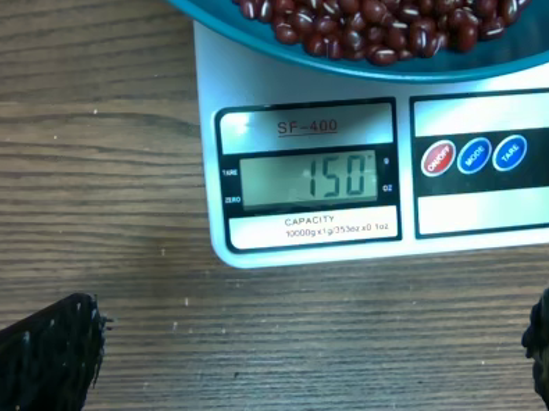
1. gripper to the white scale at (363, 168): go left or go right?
right
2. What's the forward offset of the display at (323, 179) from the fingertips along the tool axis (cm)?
8.3 centimeters
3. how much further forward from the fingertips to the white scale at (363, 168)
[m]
0.085 meters
